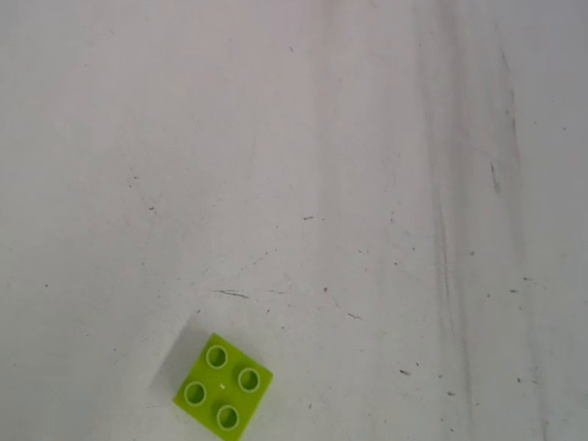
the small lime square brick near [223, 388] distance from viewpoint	0.208 m
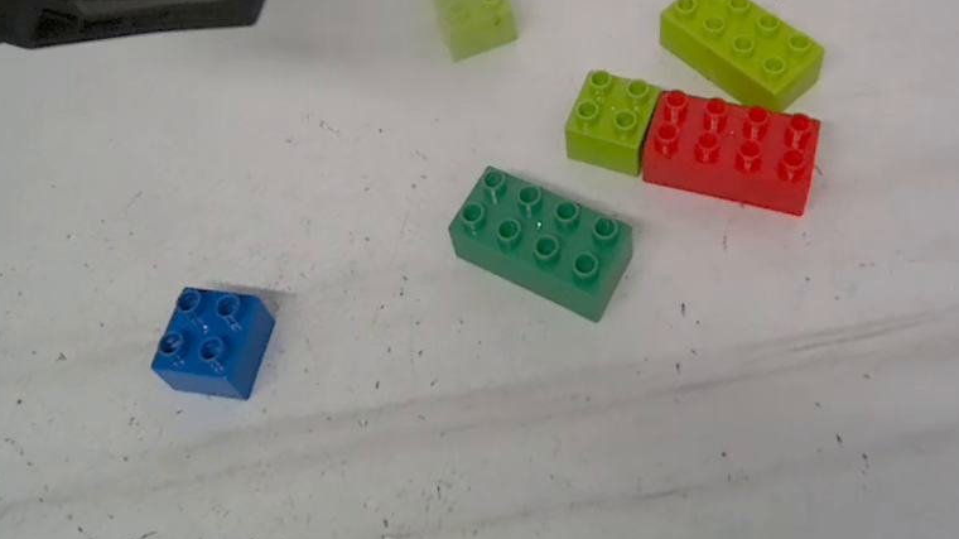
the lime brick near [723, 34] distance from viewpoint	0.365 m
